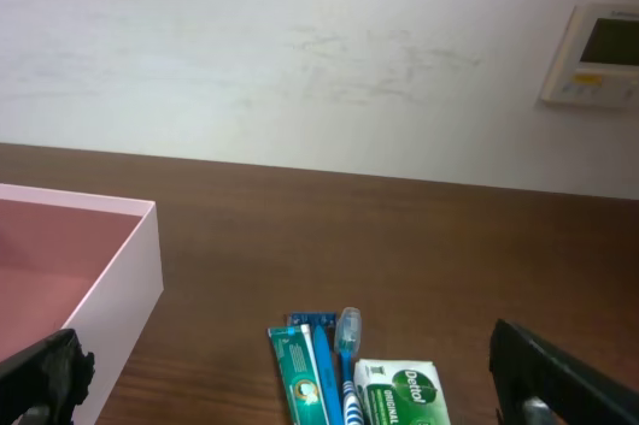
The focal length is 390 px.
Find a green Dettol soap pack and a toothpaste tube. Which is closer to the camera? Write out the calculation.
Green Dettol soap pack: at (398, 383), depth ~ 25.1 cm
Toothpaste tube: at (291, 338), depth ~ 30.6 cm
Depths: 25.1 < 30.6
Answer: green Dettol soap pack
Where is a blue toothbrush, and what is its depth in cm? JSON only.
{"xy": [350, 323], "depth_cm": 30.7}
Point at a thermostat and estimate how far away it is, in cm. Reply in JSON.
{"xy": [604, 70], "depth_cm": 53.4}
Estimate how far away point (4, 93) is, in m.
0.609
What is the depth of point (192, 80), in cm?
58.2
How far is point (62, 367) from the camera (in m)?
0.084
